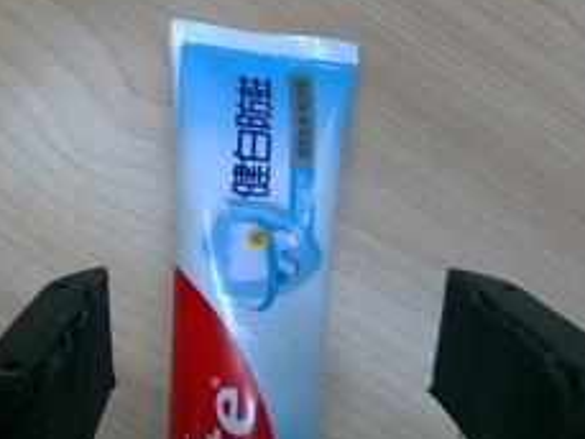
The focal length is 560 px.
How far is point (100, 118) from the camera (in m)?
0.17
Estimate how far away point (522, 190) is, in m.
0.17
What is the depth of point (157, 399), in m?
0.16
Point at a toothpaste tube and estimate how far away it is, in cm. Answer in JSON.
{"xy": [261, 85], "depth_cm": 16.4}
